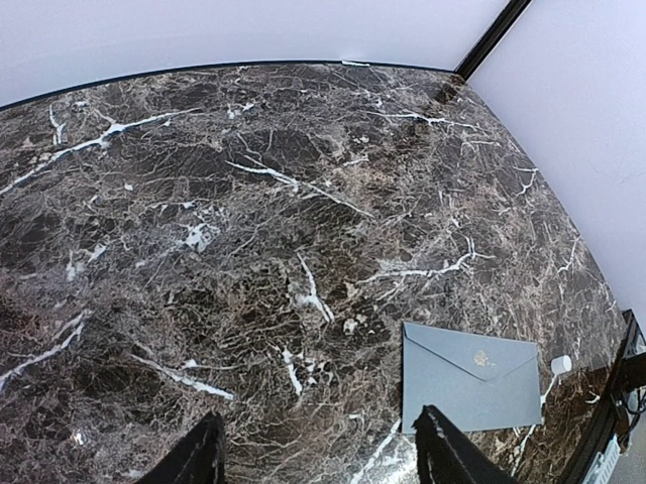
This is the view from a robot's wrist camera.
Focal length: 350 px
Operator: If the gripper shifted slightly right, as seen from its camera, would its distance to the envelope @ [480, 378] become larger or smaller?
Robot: Smaller.
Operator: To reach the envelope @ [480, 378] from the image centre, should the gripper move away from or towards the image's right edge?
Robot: Towards.
